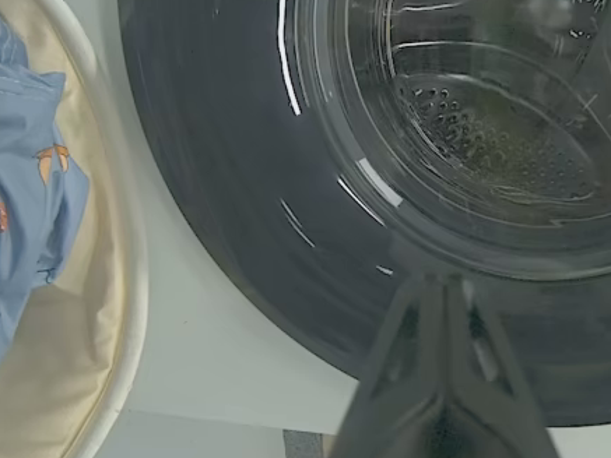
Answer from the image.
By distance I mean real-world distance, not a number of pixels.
[INFO] the point at (381,238) to the point at (196,171) dist: 13.1 centimeters
[INFO] measured depth of the point at (333,341): 48.8 centimeters
[INFO] 3D dist the point at (593,164) to the point at (339,169): 17.7 centimeters
[INFO] depth of the point at (339,169): 48.8 centimeters
